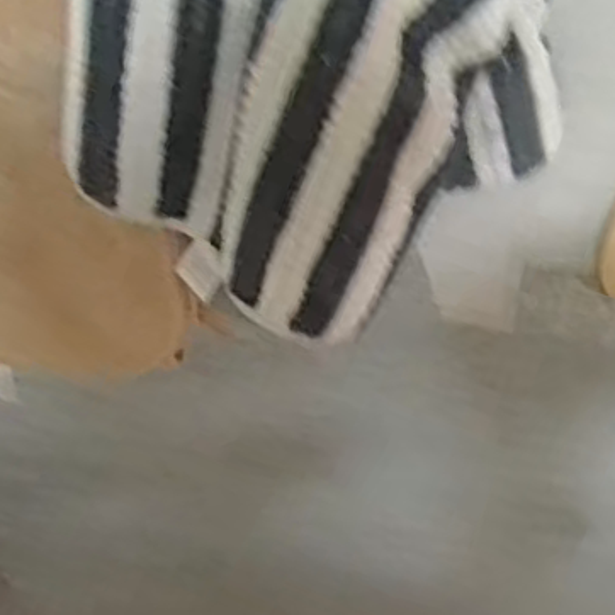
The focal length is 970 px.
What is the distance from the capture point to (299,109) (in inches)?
15.00

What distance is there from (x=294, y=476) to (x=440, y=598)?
21.6 centimetres

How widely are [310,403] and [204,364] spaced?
138 mm

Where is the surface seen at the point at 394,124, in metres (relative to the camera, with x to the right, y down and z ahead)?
(0.035, -0.072, 0.382)

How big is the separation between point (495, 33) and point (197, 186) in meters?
0.156

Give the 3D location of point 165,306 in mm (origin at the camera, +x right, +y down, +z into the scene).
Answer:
(-81, 0, 567)

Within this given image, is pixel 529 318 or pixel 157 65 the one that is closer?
pixel 157 65

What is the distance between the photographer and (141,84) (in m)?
0.404

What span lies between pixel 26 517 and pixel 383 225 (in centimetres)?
78.7

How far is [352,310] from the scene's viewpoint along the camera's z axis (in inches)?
17.06

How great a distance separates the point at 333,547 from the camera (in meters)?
1.011

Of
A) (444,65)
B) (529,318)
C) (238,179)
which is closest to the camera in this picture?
(444,65)

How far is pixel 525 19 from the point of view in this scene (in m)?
0.411

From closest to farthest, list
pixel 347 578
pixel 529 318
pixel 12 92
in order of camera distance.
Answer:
pixel 12 92, pixel 529 318, pixel 347 578

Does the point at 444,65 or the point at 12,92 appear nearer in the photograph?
the point at 444,65

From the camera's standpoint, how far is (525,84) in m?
0.438

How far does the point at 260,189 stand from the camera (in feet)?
1.326

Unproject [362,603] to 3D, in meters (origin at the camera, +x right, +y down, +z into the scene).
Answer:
(0.062, 0.325, 1.047)

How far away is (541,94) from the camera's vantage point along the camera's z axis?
1.465 ft

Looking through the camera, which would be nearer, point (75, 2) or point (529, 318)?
point (75, 2)

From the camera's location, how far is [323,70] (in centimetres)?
37.1

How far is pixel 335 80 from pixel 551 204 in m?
0.235

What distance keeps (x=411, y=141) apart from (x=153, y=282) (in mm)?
213
